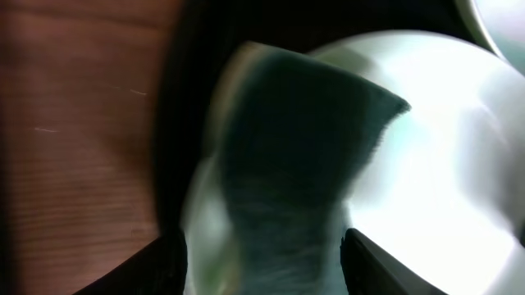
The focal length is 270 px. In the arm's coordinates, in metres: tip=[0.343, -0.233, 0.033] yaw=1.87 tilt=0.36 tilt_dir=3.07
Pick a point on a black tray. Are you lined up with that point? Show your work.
Black tray: pixel (184, 90)
Where the gripper would land: (253, 207)
Error right in the picture ~ -0.032 m
Error up in the picture ~ 0.057 m
Picture right, in the arm's axes = (cos(yaw), sin(yaw)) = (cos(1.87), sin(1.87)) = (-0.295, 0.956)
Picture up, in the arm's axes = (-sin(yaw), cos(yaw)) = (-0.956, -0.295)
Move = error right * picture right + error up * picture up = -0.032 * (-0.295, 0.956) + 0.057 * (-0.956, -0.295) = (-0.045, -0.047) m
Goal = tip + move = (0.343, -0.233) + (-0.045, -0.047) = (0.298, -0.280) m
Distance to move = sqrt((-0.045)**2 + (-0.047)**2) = 0.065 m
Lined up (within 0.02 m)? 0.065 >= 0.02, so no
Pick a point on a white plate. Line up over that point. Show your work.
White plate: pixel (447, 164)
Where the gripper would land: (253, 207)
Error right in the picture ~ 0.100 m
Error up in the picture ~ 0.022 m
Picture right, in the arm's axes = (cos(yaw), sin(yaw)) = (cos(1.87), sin(1.87)) = (-0.295, 0.956)
Picture up, in the arm's axes = (-sin(yaw), cos(yaw)) = (-0.956, -0.295)
Move = error right * picture right + error up * picture up = 0.100 * (-0.295, 0.956) + 0.022 * (-0.956, -0.295) = (-0.051, 0.089) m
Goal = tip + move = (0.343, -0.233) + (-0.051, 0.089) = (0.292, -0.144) m
Distance to move = sqrt((-0.051)**2 + 0.089**2) = 0.103 m
Already lined up (within 0.02 m)? 0.103 >= 0.02, so no
